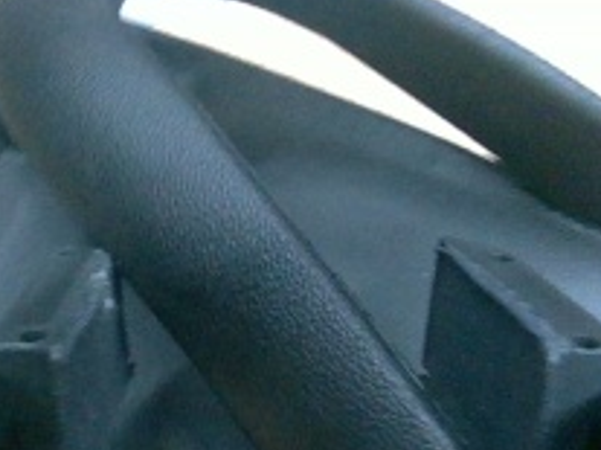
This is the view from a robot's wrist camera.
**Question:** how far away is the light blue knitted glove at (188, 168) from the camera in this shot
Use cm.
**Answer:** There isn't a light blue knitted glove in this view.

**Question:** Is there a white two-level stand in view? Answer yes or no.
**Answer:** no

**Question:** From the camera's point of view, is point (10, 370) more than 5 centimetres away? Answer yes or no.
**Answer:** yes

**Question:** Find any arched strap. Give the pixel, then the depth in cm.
**Answer:** (216, 251), 8.5 centimetres

